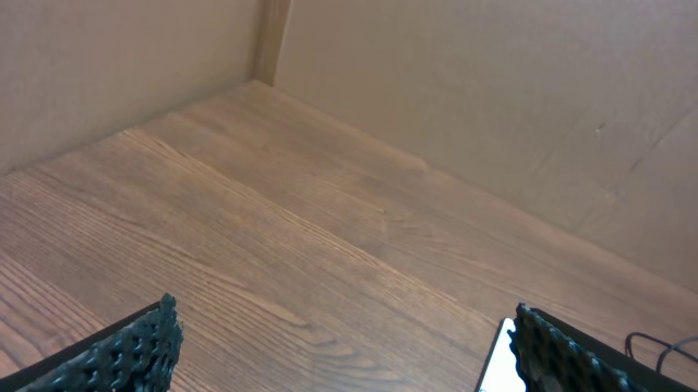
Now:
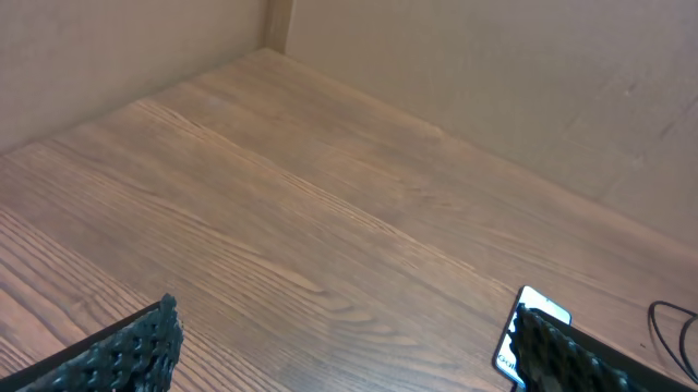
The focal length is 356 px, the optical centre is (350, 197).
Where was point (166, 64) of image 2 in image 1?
[155, 95]
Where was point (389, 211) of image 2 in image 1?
[373, 243]
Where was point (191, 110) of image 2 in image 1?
[179, 140]
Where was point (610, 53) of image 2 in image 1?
[580, 95]
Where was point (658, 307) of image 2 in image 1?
[634, 339]
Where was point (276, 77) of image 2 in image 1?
[264, 109]
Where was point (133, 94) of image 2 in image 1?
[121, 123]
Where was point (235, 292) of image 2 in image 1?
[216, 325]
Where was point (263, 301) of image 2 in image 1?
[245, 334]
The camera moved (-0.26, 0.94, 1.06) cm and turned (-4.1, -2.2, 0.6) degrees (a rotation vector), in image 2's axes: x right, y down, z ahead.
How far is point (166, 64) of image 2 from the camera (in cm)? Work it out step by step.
Match in image 1: (155, 95)
Lens distortion: small
With the camera's turn undone = (155, 95) rotated by (4.1, 2.2, -0.6) degrees = (167, 71)
Parallax in y = 71 - 64 = 7 px, too small to triangulate
Estimated depth ≈ 66.0 cm
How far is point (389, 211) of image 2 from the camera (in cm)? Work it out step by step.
Match in image 1: (373, 243)
Lens distortion: small
With the camera's turn undone = (373, 243) rotated by (4.1, 2.2, -0.6) degrees = (387, 217)
Parallax in y = 217 - 211 = 6 px, too small to triangulate
Estimated depth ≈ 57.9 cm
